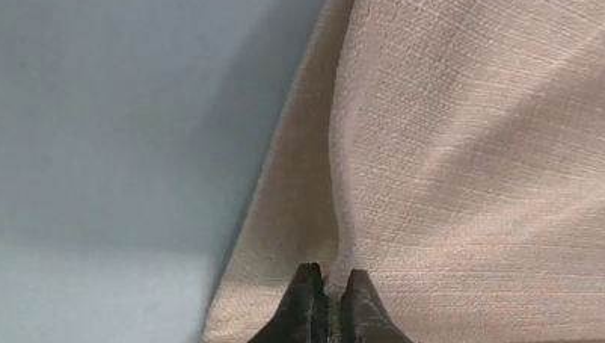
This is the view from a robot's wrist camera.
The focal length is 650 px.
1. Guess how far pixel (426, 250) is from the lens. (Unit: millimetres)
160 millimetres
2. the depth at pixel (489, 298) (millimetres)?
181 millimetres
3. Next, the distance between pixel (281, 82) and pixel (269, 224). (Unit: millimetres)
33 millimetres
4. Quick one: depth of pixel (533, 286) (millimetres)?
186 millimetres
